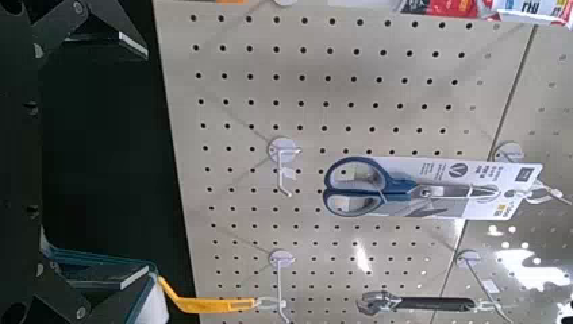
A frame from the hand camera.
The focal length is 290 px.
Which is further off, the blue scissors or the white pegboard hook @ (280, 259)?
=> I think the white pegboard hook.
